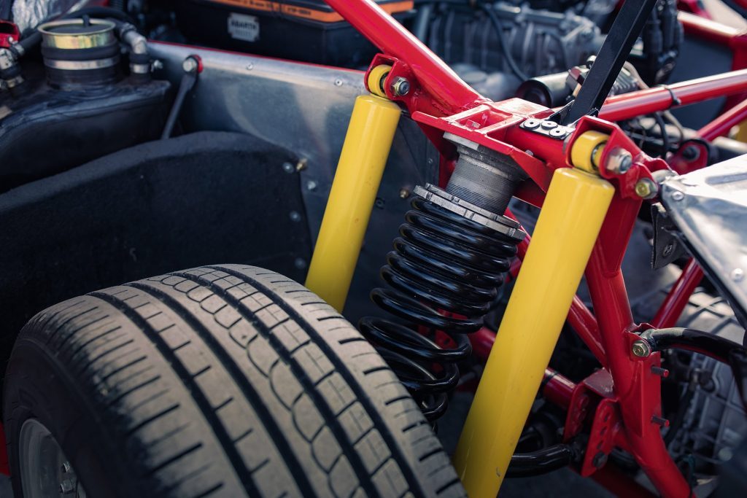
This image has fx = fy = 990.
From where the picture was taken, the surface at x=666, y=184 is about 1.12 m away.
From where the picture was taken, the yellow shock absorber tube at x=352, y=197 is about 1.32 m away.
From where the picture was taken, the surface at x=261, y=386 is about 1.05 m away.
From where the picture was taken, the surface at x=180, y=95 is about 1.64 m away.
